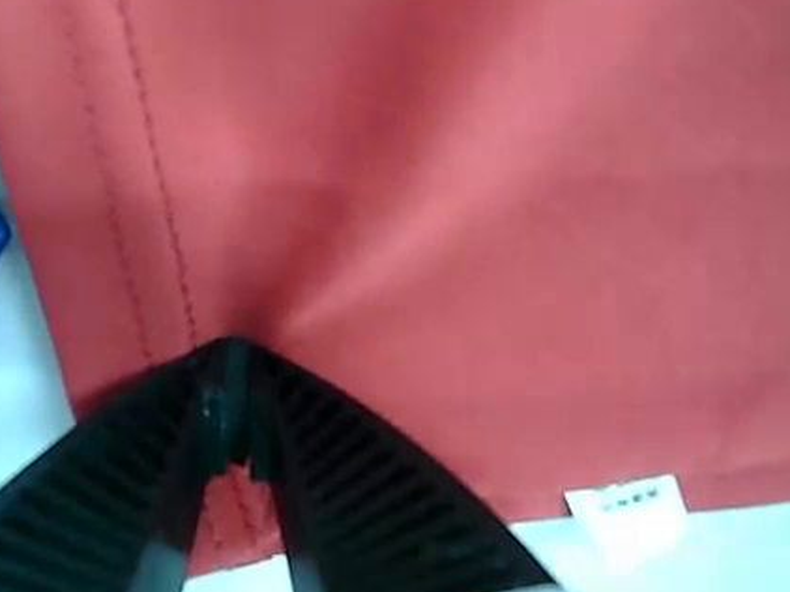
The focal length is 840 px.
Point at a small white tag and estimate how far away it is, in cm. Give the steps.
Location: (633, 521)
Opposite edges: (588, 532), (686, 515)
Apparent size = √((686 − 588)² + (532 − 515)²) = 99 px
Actual size ≈ 1.6 cm
Depth = focal length × actual size / apparent size = 840 × 1.6 / 99 = 13.6 cm
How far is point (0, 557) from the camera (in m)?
0.087
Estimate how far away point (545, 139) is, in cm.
11.1
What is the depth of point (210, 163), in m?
0.108
